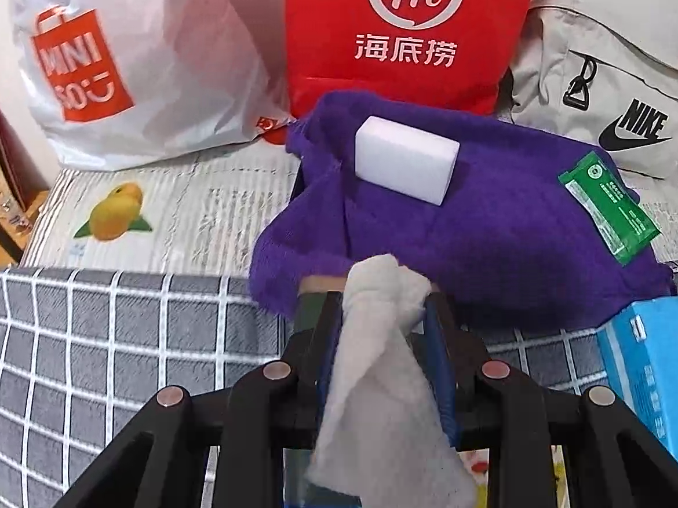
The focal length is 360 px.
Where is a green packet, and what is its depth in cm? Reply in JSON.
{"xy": [607, 205], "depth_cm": 32.0}
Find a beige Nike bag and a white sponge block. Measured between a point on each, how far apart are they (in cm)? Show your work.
Beige Nike bag: at (610, 94), depth ≈ 33.8 cm
White sponge block: at (407, 160), depth ≈ 28.1 cm
Gap across the image ≈ 26.5 cm
Depth gap = 33.8 - 28.1 = 5.7 cm
Distance = √(gap across the image² + depth gap²) = √(26.5² + 5.7²) = 27.1 cm
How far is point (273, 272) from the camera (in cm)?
19.9
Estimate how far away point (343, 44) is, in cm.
30.5
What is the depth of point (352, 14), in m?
0.281
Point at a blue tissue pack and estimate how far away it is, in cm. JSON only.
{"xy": [665, 380], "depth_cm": 17.0}
